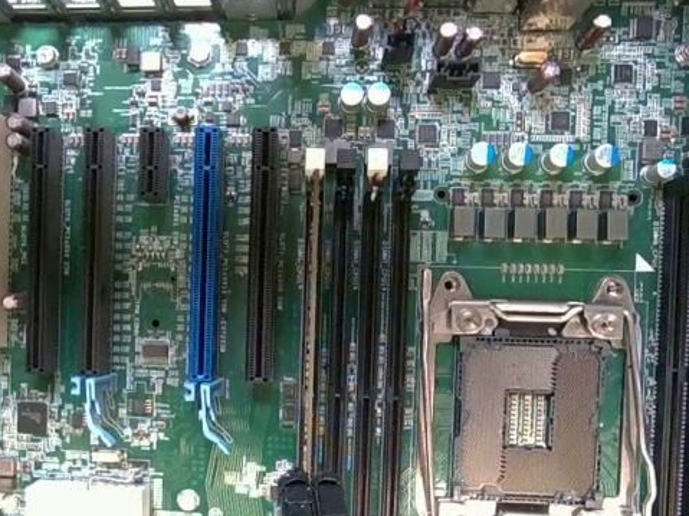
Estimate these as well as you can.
If the empty CPU socket were slid to the motherboard seen at column 151, row 272, which way would it move in the image, down or up?
Answer:
up
Is a finger opening of 9.4 centimeters too small for the empty CPU socket?
Answer:
No
I need the ram at the empty CPU socket. Do I move it left or right in the picture?
Answer:
right
To reach the ram, which way would the motherboard seen at column 151, row 272 need to slide across the image, right or left?
Answer:
right
Does the ram need to move down or up in the image so that it reaches the empty CPU socket?
Answer:
down
